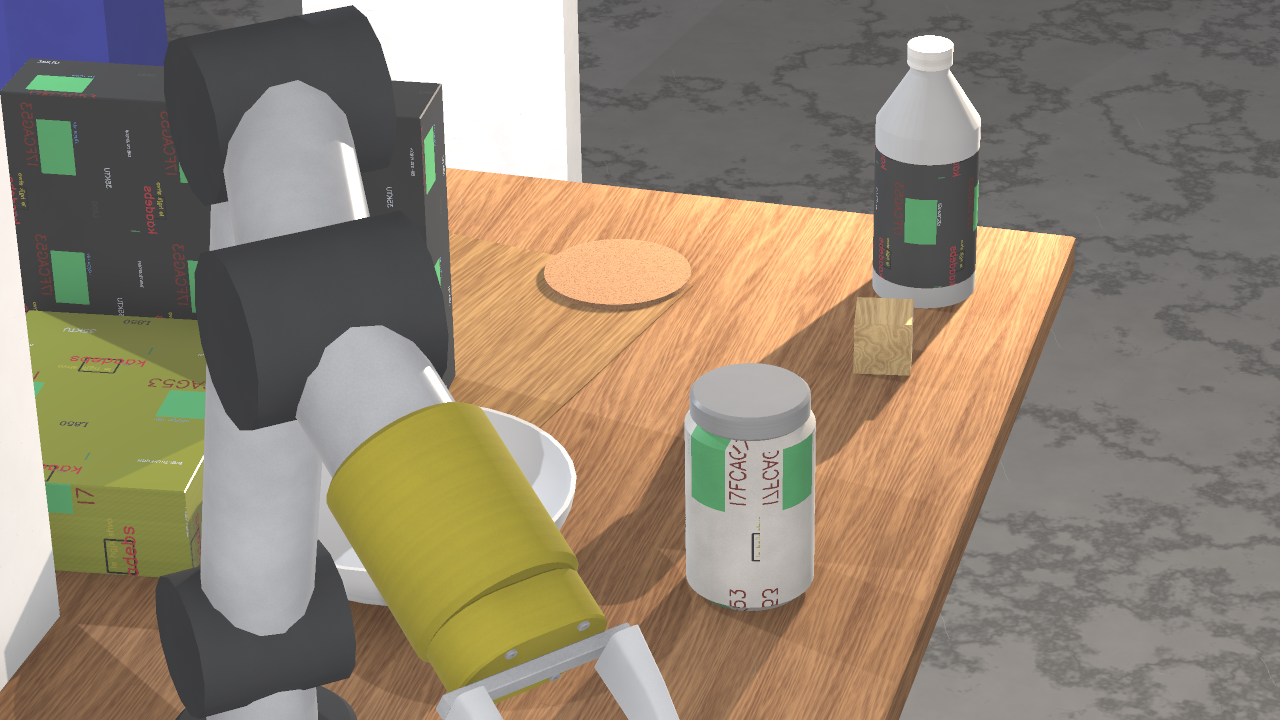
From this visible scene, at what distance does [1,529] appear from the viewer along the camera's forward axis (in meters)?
1.790

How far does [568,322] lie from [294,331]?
35.44 inches

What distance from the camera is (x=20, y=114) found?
2.033 meters

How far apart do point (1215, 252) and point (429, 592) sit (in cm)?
286.0

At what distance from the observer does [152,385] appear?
199.6cm

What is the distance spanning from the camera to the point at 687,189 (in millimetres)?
4183

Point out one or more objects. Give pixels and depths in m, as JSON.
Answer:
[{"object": "cube", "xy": [883, 336], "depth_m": 2.110}, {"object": "box", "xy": [120, 440], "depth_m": 1.936}]

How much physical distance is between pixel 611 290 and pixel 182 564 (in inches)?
17.16

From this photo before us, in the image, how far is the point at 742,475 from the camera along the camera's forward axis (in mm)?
1826

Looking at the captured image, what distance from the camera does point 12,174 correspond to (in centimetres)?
205.5

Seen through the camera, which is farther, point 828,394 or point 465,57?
point 465,57

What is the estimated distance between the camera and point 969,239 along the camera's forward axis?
219.7 cm

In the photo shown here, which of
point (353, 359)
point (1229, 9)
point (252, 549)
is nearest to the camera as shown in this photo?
point (353, 359)

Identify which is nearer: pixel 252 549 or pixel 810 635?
pixel 252 549

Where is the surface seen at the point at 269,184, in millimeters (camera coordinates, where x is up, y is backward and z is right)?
(73, -1369, -155)

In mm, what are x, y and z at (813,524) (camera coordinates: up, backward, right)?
(-94, -1873, 99)

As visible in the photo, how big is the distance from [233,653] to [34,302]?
0.518 metres

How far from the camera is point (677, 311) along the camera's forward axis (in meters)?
2.207
